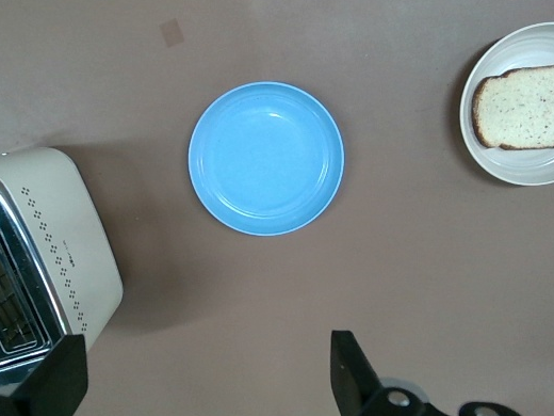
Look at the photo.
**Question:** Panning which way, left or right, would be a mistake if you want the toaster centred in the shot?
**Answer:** right

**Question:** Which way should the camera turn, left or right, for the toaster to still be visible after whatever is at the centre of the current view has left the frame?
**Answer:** left

